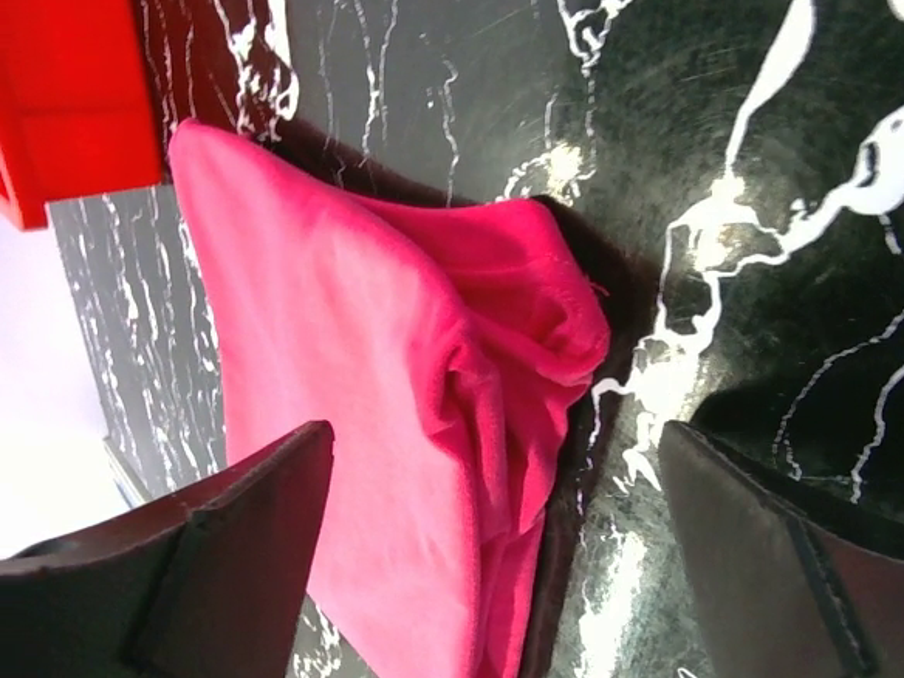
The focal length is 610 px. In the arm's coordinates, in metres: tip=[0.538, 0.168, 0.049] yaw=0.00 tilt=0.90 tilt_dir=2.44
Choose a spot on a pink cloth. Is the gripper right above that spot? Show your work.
Pink cloth: at (441, 332)
Where the gripper would land: (547, 406)
Gap right in the picture ≈ -0.016 m
Gap up in the picture ≈ 0.023 m
Picture right, in the arm's axes = (cos(yaw), sin(yaw)) = (cos(0.00), sin(0.00)) = (1.000, 0.000)
Picture up, in the arm's axes = (-sin(yaw), cos(yaw)) = (0.000, 1.000)
Move = gap right * picture right + gap up * picture up = -0.016 * (1.000, 0.000) + 0.023 * (0.000, 1.000) = (-0.016, 0.023) m
Target = tip + move = (0.538, 0.168) + (-0.016, 0.023) = (0.522, 0.191) m
Distance to move = sqrt((-0.016)^2 + 0.023^2) = 0.028 m
Lined up (within 0.02 m)? 0.028 >= 0.02, so no
